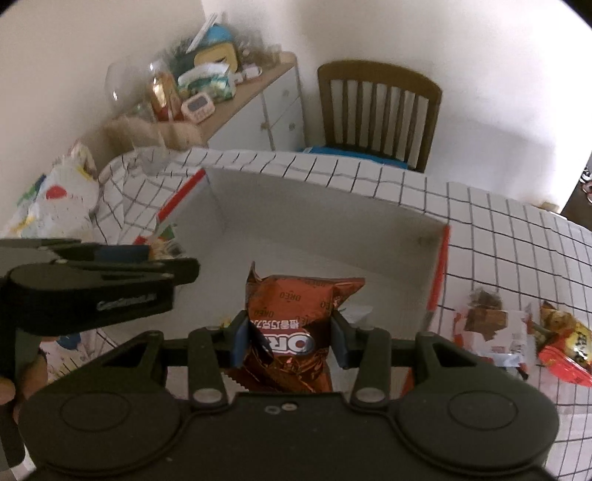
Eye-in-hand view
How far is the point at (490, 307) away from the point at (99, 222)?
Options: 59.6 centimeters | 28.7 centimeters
59.6 centimeters

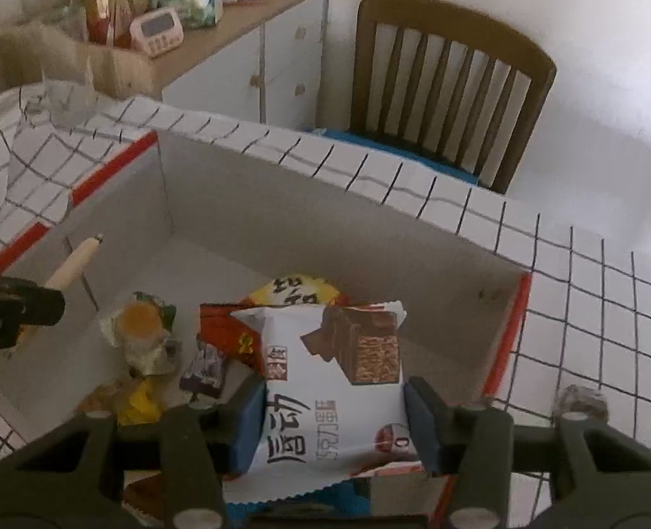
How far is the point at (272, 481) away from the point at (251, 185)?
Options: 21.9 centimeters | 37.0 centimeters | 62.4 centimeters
21.9 centimeters

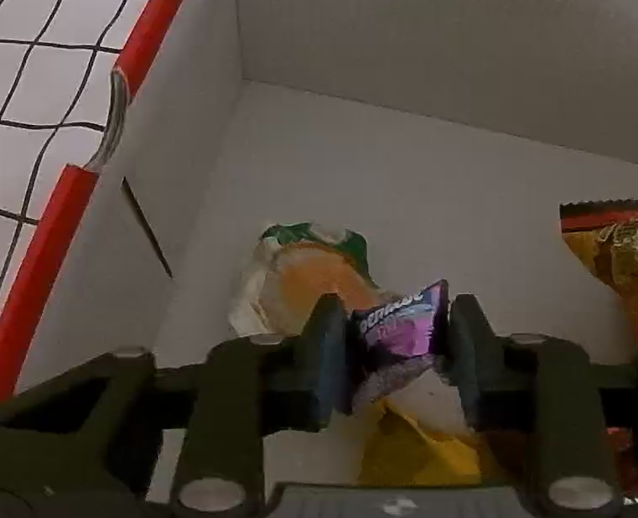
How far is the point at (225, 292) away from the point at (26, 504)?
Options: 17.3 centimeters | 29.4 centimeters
17.3 centimeters

